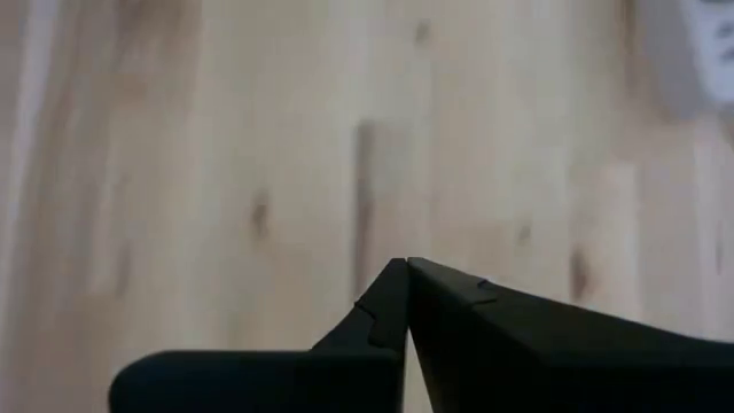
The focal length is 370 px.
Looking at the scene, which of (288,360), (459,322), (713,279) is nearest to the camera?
(288,360)

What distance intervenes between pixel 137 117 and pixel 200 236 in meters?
0.07

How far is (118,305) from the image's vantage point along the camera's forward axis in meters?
0.19

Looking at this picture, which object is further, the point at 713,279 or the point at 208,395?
the point at 713,279

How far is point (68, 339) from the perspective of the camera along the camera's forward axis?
184mm

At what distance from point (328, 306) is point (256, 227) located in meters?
0.06

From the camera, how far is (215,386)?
0.04 m

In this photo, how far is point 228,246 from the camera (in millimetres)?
202

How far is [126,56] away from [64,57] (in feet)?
0.10

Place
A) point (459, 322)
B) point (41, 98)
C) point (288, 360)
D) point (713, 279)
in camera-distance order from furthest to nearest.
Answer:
point (713, 279)
point (41, 98)
point (459, 322)
point (288, 360)

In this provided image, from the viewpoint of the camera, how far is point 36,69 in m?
0.20

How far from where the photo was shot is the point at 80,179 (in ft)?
0.64

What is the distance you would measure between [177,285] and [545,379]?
0.20 m

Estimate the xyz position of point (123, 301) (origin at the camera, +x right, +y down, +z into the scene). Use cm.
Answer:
(-12.7, 4.8, 19.0)

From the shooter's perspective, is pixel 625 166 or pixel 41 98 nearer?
pixel 41 98

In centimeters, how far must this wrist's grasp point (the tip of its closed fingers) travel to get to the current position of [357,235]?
10.4

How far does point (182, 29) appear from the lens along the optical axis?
0.696 ft

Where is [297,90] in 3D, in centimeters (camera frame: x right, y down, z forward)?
(-4.2, -6.9, 21.7)

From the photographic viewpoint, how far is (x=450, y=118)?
0.23 metres

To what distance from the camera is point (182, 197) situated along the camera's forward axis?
0.660 feet

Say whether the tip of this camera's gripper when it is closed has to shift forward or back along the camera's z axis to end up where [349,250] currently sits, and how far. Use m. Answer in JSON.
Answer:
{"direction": "forward", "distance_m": 0.101}

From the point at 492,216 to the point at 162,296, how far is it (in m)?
0.19

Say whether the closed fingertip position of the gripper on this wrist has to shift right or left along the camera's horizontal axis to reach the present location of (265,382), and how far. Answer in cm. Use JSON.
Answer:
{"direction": "left", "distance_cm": 2.0}

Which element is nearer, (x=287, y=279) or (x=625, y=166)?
(x=287, y=279)

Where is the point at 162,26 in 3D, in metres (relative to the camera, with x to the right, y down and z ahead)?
(-0.118, -0.103, 0.210)

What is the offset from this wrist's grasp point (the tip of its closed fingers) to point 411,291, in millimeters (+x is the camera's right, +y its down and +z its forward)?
(-1, 1, -22)

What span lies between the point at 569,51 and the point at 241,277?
0.24 metres
